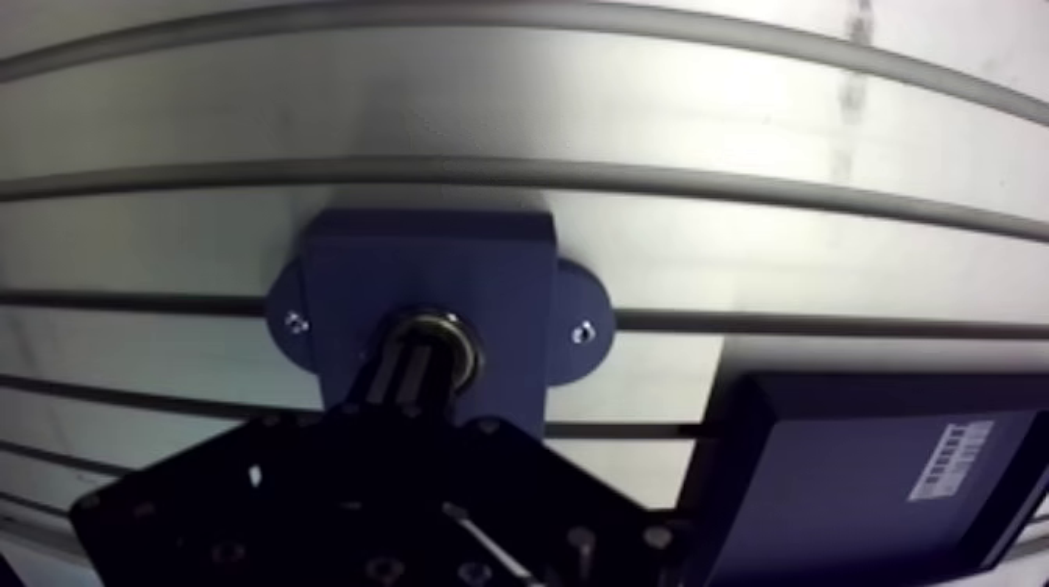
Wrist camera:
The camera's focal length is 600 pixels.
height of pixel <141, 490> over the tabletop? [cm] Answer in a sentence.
Pixel <141, 490> is 10.7 cm above the tabletop.

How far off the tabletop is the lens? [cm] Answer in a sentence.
The camera is 17.8 cm above the tabletop.

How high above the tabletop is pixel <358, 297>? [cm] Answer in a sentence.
Pixel <358, 297> is 2.3 cm above the tabletop.

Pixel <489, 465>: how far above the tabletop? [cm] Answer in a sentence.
Measured up from the tabletop, pixel <489, 465> is at 8.9 cm.

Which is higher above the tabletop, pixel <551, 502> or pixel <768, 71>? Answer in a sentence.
Of pixel <551, 502> and pixel <768, 71>, pixel <551, 502> is higher.

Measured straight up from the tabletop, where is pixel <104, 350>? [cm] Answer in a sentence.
Relative to the tabletop, the height of pixel <104, 350> is 0.0 cm.

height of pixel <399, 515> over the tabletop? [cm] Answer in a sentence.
Relative to the tabletop, the height of pixel <399, 515> is 11.0 cm.

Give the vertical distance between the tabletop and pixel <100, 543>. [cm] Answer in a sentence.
Measured up from the tabletop, pixel <100, 543> is at 12.2 cm.

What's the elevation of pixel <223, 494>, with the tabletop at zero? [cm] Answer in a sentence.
Pixel <223, 494> is 9.9 cm above the tabletop.

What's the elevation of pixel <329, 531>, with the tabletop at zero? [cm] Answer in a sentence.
Measured up from the tabletop, pixel <329, 531> is at 11.5 cm.

